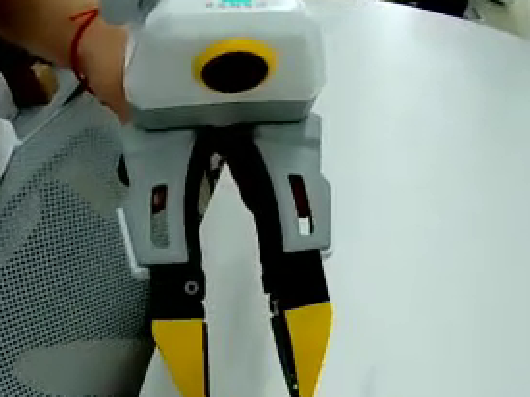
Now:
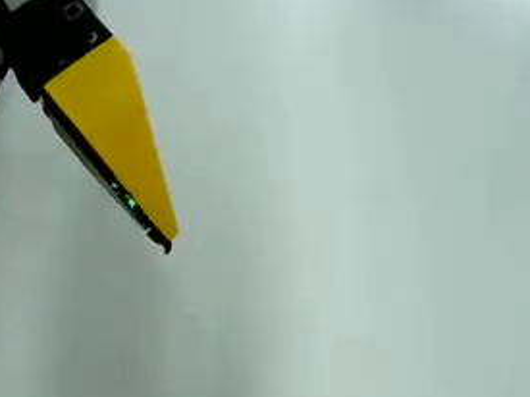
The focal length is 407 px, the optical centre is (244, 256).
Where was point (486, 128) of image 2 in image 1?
[529, 241]
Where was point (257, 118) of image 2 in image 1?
[392, 225]
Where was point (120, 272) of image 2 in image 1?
hidden
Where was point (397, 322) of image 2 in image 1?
[457, 354]
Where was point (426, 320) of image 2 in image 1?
[473, 356]
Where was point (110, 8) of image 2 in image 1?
hidden
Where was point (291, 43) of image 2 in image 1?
[415, 170]
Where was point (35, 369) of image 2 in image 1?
[254, 356]
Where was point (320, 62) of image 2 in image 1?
[432, 188]
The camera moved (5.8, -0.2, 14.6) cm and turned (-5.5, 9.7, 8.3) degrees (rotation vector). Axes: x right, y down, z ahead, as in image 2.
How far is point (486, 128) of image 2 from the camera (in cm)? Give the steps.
Same point in image 1: (529, 241)
Lens distortion: too large to triangulate
Depth by eye ≈ 21.6 cm
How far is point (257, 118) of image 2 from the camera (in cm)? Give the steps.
Same point in image 1: (392, 225)
Lens distortion: too large to triangulate
Depth by eye ≈ 21.2 cm
